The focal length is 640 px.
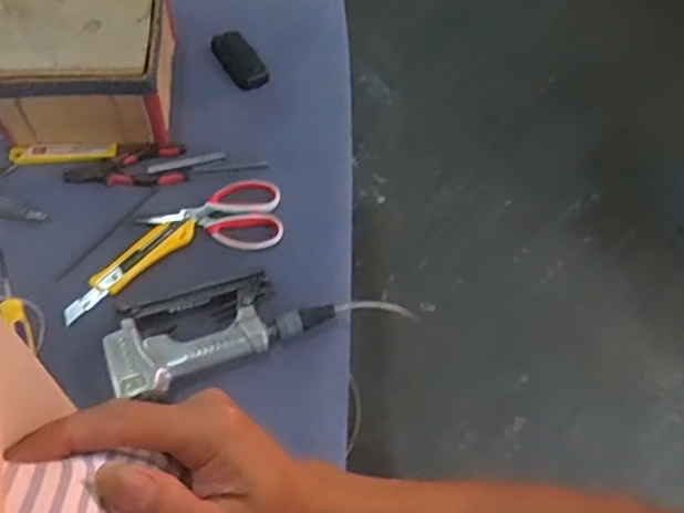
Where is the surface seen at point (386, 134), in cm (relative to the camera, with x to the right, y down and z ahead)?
(13.0, -35.6, 185.9)

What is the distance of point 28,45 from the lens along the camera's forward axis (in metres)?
0.788

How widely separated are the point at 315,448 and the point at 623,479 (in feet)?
3.387

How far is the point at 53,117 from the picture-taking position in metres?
0.819

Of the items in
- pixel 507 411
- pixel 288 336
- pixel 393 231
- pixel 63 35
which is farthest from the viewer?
pixel 393 231

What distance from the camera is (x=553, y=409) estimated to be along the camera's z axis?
1525 mm

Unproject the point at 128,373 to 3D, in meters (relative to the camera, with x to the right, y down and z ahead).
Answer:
(-0.223, 0.122, 0.669)

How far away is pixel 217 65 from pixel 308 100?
150 mm

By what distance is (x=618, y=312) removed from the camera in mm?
1617

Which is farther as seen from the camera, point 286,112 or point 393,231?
point 393,231

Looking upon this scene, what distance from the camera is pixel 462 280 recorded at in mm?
1689

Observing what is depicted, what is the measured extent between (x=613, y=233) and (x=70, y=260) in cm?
139.4

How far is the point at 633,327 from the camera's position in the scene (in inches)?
62.90

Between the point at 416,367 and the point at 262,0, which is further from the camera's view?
the point at 416,367

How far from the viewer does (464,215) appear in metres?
1.768

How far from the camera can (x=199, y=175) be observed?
2.780 ft

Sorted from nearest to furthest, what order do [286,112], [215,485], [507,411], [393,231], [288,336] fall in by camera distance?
[215,485]
[288,336]
[286,112]
[507,411]
[393,231]

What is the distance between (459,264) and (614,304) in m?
0.402

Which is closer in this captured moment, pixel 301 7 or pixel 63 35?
pixel 63 35

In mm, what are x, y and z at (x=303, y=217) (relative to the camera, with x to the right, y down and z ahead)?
(-52, -53, 866)

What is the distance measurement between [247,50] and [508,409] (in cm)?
105.1

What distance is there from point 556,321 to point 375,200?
22.82 inches

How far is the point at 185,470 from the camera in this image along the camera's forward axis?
27.8cm
